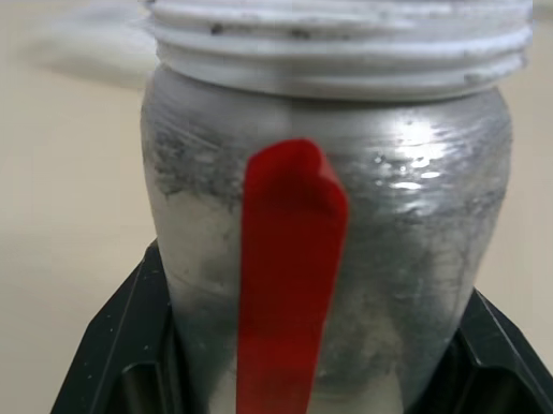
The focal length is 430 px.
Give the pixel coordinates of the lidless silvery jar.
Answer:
[329, 230]

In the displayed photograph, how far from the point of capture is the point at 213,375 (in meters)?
0.061

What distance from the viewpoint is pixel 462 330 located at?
0.210 feet

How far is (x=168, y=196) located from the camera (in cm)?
5.6

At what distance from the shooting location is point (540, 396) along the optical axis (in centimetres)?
5.8

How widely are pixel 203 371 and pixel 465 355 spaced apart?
0.038 m

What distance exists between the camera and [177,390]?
0.064m

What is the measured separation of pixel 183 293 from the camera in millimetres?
58

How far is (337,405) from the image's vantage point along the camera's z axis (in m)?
0.060

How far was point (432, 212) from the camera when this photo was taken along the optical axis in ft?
0.179

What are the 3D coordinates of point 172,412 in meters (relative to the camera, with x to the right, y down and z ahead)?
(-0.016, 0.031, 0.063)

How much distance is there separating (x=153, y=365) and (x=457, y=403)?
4.4 centimetres

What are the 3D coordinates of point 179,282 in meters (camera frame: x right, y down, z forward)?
(-0.013, 0.010, 0.058)
